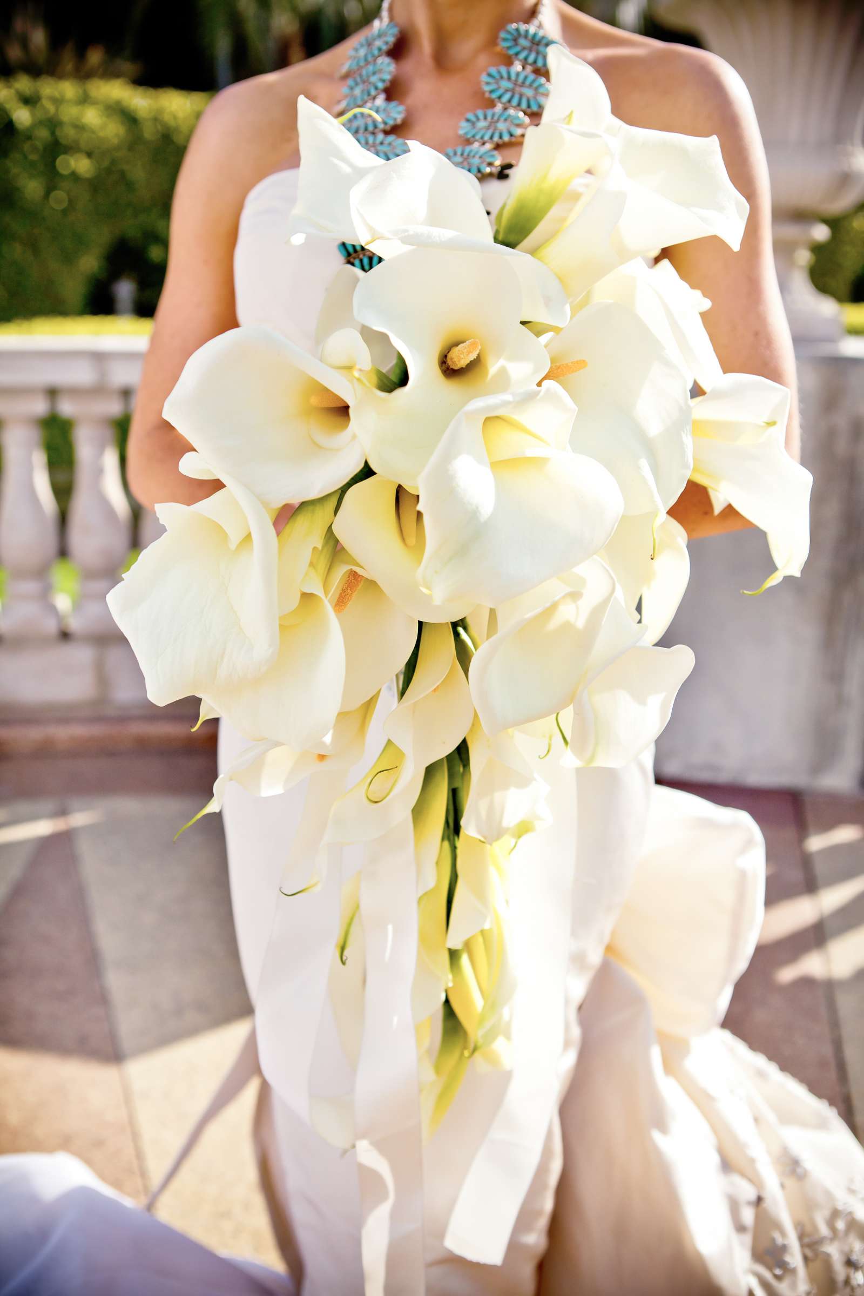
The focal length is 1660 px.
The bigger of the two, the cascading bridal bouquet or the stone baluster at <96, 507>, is the cascading bridal bouquet.
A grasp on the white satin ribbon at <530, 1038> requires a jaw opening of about 3 cm.
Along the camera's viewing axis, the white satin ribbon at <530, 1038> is 120 cm out.
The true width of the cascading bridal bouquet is 34 cm.
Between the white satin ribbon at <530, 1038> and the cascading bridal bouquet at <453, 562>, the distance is 50 cm.
